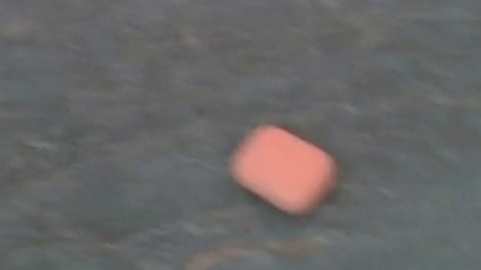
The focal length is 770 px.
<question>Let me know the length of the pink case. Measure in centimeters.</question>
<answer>about 6.4 centimeters</answer>
